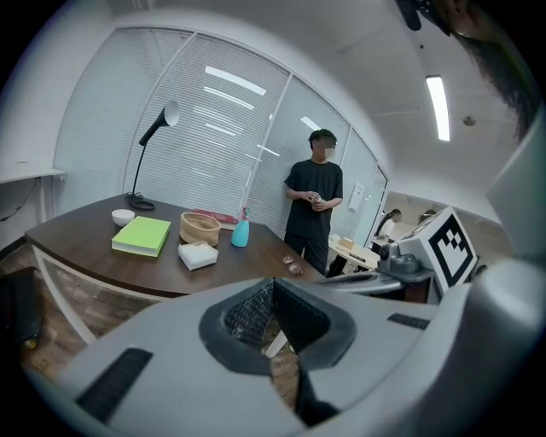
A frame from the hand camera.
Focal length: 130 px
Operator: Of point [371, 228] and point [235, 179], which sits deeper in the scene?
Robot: point [371, 228]
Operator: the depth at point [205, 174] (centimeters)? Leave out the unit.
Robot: 92.4
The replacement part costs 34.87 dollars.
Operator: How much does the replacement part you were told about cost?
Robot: 34.87 dollars
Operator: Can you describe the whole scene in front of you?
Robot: I'm looking at an office-like room through a wide, rounded view, with my gripper in the foreground. A dark table holds a lamp, a green book-like item, a small bowl, a round tan container, a white packet and a blue spray bottle. A person in dark clothes stands beside it in front of glass panels with blinds, and more people are in the background.
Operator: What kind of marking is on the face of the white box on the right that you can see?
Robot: A black and white square marker pattern
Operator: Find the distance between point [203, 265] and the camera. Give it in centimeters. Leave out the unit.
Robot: 35.0
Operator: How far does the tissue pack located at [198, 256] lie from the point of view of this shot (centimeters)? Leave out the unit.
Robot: 34.2
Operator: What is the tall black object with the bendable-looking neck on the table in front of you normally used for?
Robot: Giving light
